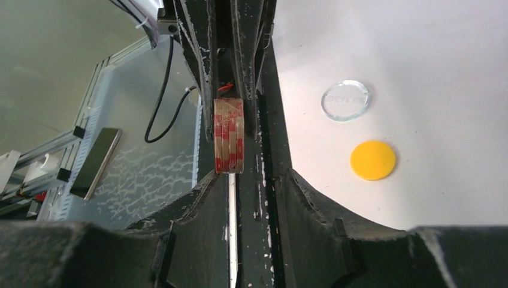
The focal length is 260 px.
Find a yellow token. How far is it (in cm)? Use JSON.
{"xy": [372, 155], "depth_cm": 30.7}
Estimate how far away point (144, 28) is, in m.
0.702
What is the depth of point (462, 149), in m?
0.270
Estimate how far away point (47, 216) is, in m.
0.579
